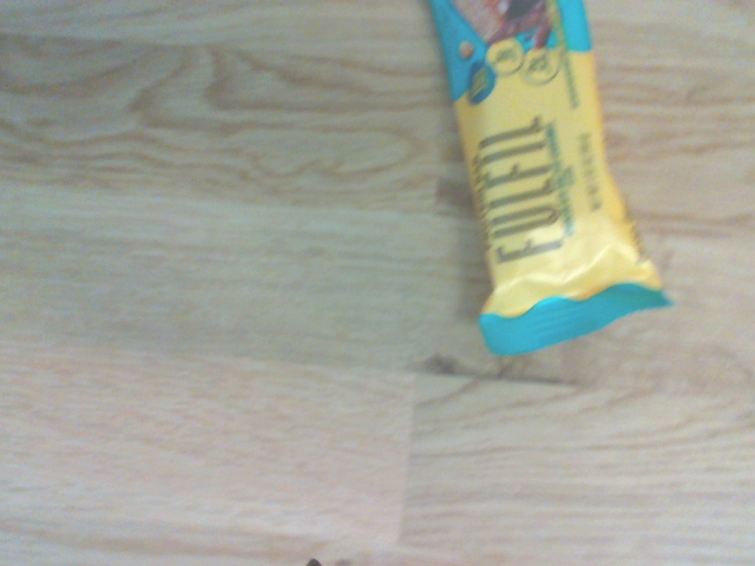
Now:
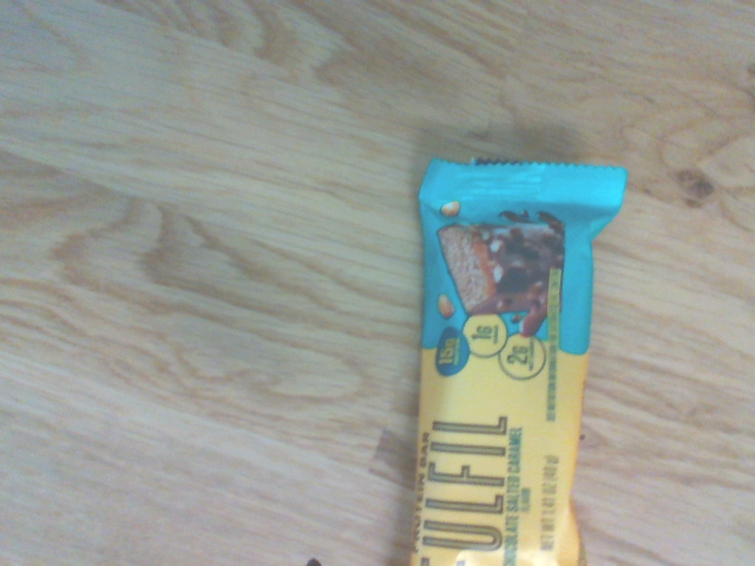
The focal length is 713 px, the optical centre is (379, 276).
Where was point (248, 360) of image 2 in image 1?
[312, 151]
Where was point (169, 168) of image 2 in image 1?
[206, 16]
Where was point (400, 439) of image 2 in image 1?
[454, 182]
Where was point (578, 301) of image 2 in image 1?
[570, 13]
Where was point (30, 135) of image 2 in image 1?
[87, 20]
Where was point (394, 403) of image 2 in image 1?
[442, 155]
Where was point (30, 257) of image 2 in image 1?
[112, 116]
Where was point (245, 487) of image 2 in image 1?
[338, 252]
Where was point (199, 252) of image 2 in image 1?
[249, 76]
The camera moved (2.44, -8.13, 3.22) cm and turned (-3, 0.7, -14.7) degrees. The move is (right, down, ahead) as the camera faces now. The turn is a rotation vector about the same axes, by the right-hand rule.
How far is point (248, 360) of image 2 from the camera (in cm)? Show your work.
In image 1: (312, 151)
Lens distortion: small
With the camera's turn undone = (312, 151) rotated by (3, -0.7, 14.7) degrees = (342, 98)
Disparity in y = 98 − 360 = -262 px
Pixels from centre = 98 − 276 = -178 px
Depth = (focal length × move down − pixels from centre × move ahead) / disparity = (713 × (-8.13) − (-178) × 3.22) / (-262) = (-5796.69 − (-573.16)) / (-262) = -5223.53 / (-262) = 19.9 cm
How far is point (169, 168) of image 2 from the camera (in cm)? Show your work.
In image 1: (206, 16)
Lens distortion: small
With the camera's turn undone = (206, 16) rotated by (3, -0.7, 14.7) degrees = (271, -65)
Disparity in y = -65 − 168 = -233 px
Pixels from centre = -65 − 276 = -341 px
Depth = (focal length × move down − pixels from centre × move ahead) / disparity = (713 × (-8.13) − (-341) × 3.22) / (-233) = (-5796.69 − (-1098.02)) / (-233) = -4698.67 / (-233) = 20.2 cm
